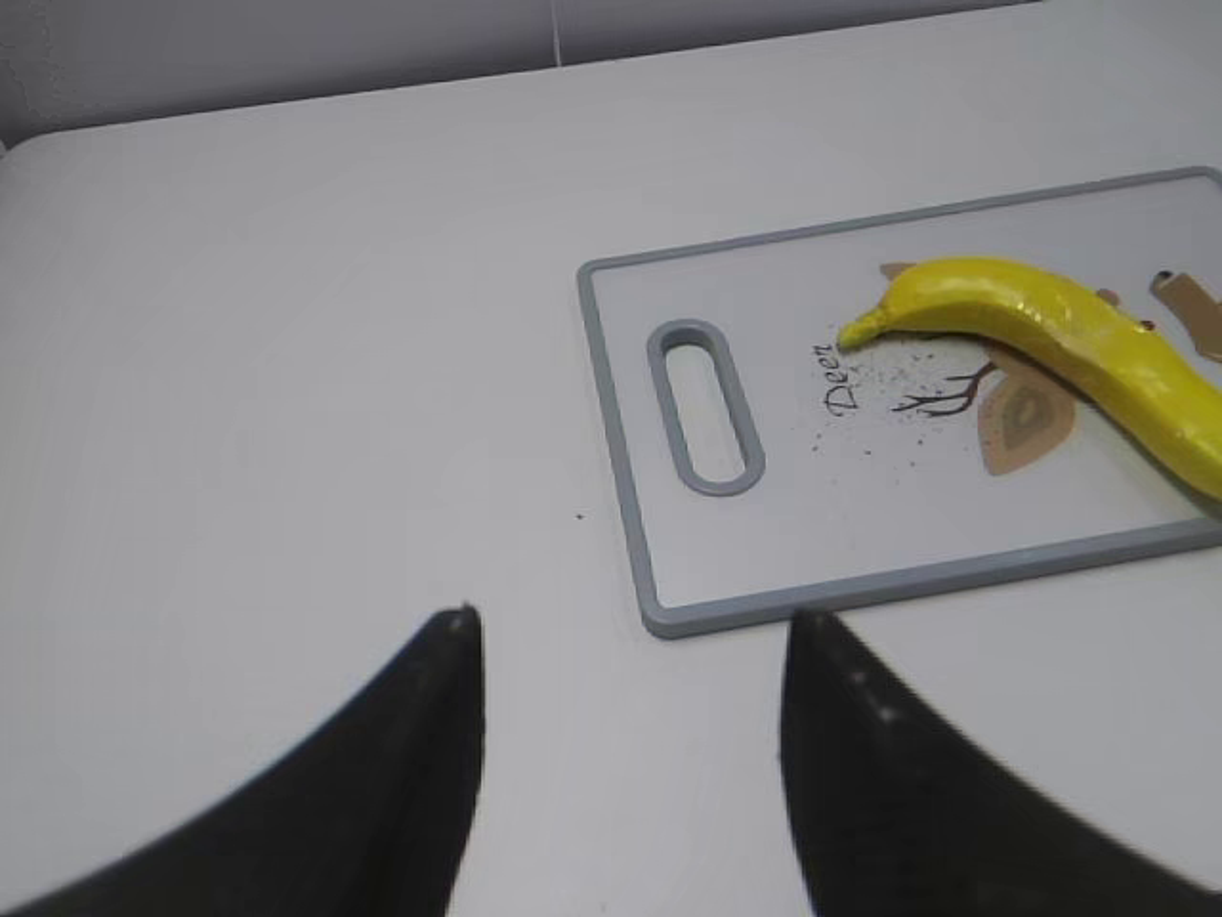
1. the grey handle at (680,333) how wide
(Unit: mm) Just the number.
41
